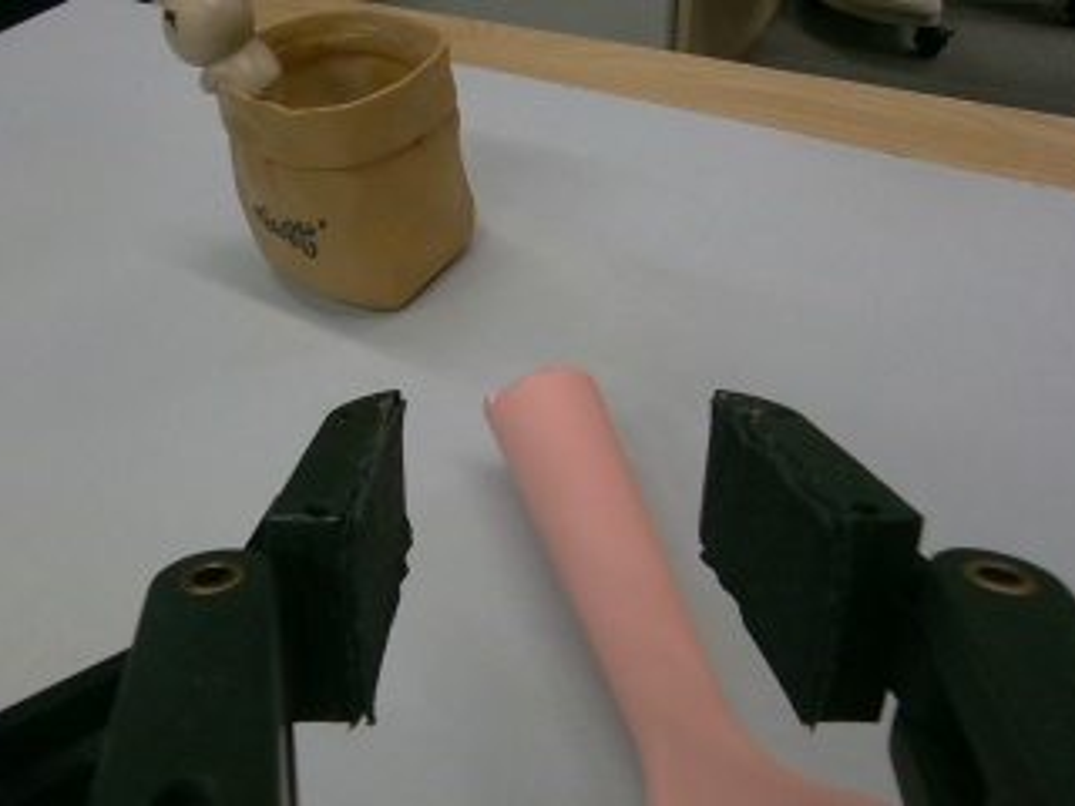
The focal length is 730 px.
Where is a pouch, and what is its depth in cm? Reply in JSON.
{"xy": [354, 169], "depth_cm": 21.6}
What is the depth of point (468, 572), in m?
0.186
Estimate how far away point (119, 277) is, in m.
0.290
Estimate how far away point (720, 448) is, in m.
0.095
